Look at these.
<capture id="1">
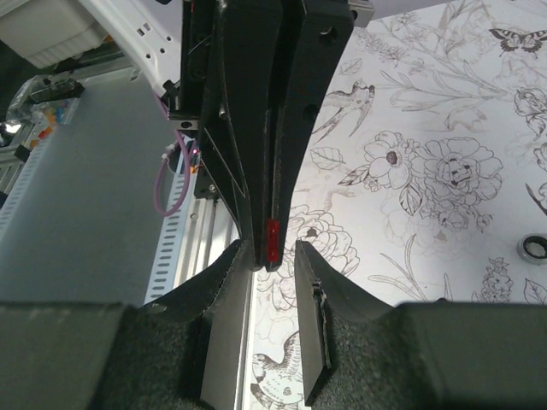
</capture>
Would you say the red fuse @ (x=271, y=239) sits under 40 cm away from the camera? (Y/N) Y
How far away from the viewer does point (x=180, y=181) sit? Depth: 54.7 cm.
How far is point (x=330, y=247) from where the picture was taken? Depth: 42.4 cm.
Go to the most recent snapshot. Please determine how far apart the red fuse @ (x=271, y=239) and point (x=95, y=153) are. The distance is about 61.5 cm.
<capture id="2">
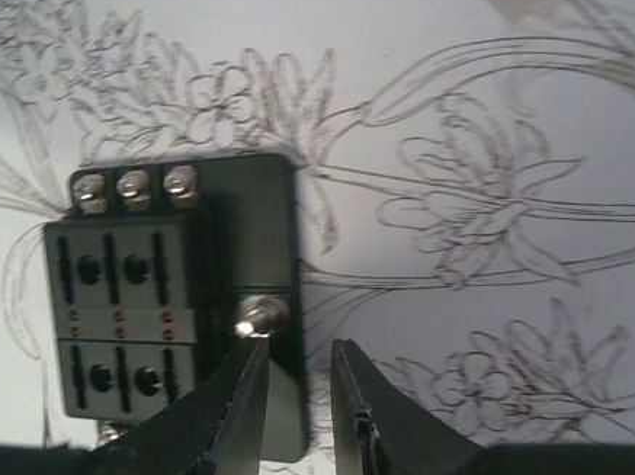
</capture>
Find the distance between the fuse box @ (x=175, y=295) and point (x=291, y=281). Around 3.1 cm, point to point.
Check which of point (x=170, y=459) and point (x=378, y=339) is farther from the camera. Point (x=378, y=339) is further away.
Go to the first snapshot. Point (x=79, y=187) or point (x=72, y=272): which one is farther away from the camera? Point (x=79, y=187) sits farther back.
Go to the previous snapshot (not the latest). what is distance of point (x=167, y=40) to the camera The camera is 40.7 cm from point (x=167, y=40).
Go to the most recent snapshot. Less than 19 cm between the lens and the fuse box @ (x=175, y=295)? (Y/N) Y
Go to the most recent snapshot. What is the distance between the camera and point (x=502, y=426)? Roughly 14.3 cm.
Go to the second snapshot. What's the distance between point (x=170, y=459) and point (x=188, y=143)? Straight line: 11.0 cm.
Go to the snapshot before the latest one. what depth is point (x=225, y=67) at It's 13.1 cm away.
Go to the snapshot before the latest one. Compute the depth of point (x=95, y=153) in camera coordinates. About 65.4 cm.
